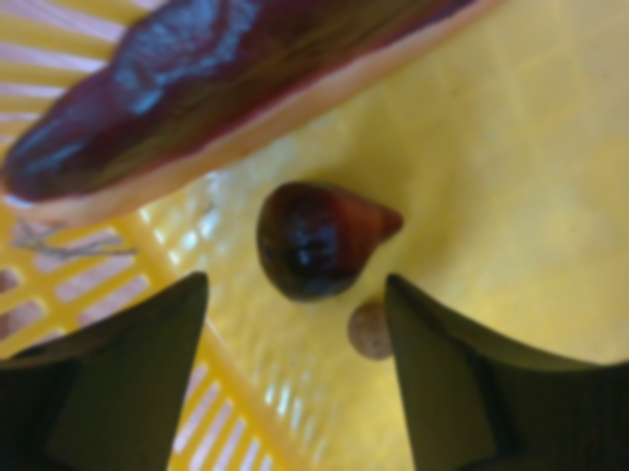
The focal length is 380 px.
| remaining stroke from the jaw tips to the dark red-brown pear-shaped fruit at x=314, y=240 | 0.005 m. |
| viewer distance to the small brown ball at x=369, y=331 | 0.175 m. |
